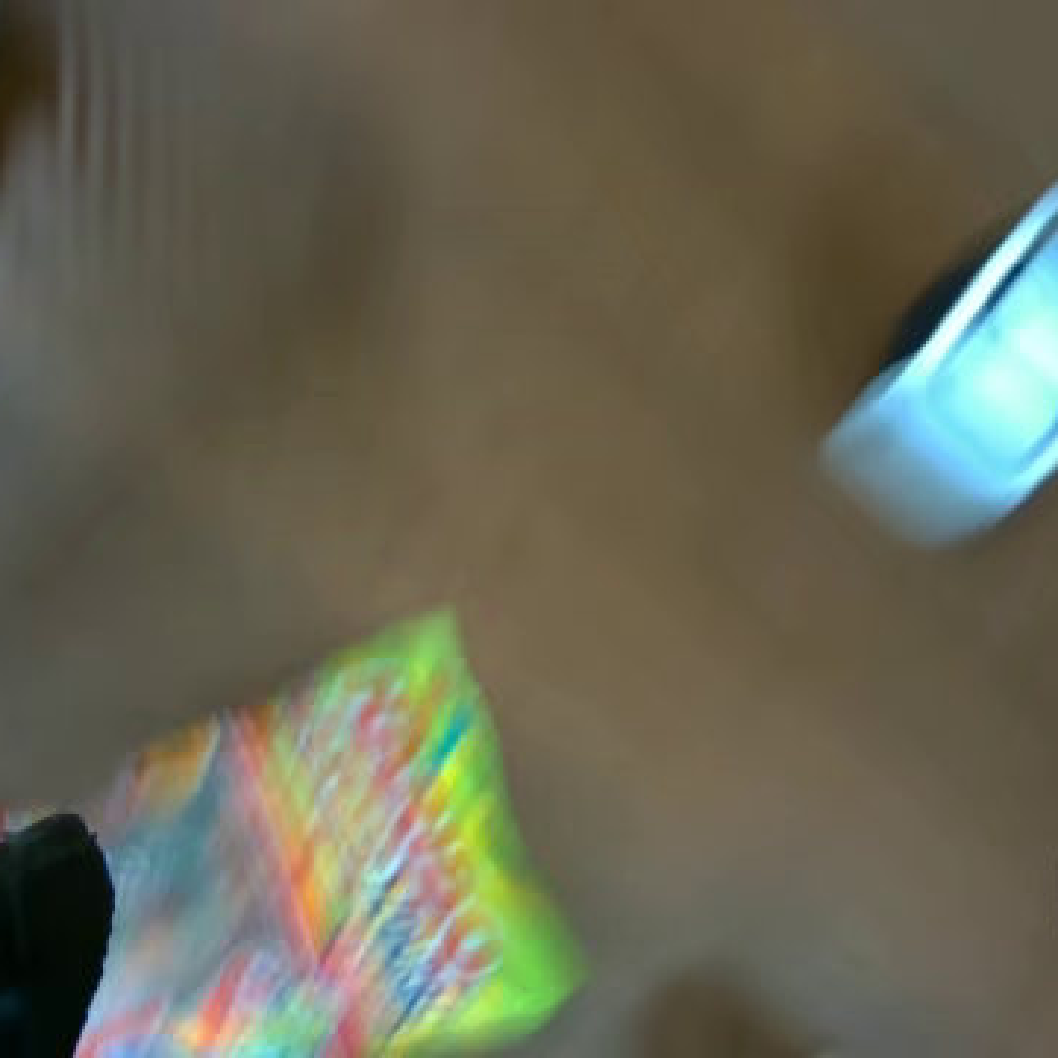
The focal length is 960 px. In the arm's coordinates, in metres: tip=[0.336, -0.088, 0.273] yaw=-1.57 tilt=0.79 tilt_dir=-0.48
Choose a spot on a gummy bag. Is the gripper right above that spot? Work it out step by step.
Gummy bag: pixel (339, 927)
Spot straight below the gripper: (268, 777)
Error right in the image ≈ 0.027 m
Error up in the image ≈ -0.053 m
Image right, in the arm's axes = (cos(yaw), sin(yaw)) = (cos(-1.57), sin(-1.57)) = (0.001, -1.000)
Image up, in the arm's axes = (-sin(yaw), cos(yaw)) = (1.000, 0.001)
Move = error right * image right + error up * image up = 0.027 * (0.001, -1.000) + (-0.053) * (1.000, 0.001) = (-0.053, -0.027) m
Goal = tip + move = (0.336, -0.088) + (-0.053, -0.027) = (0.283, -0.115) m
Length of the move = sqrt((-0.053)^2 + (-0.027)^2) = 0.059 m
Lined up (within 0.02 m)? 0.059 >= 0.02, so no
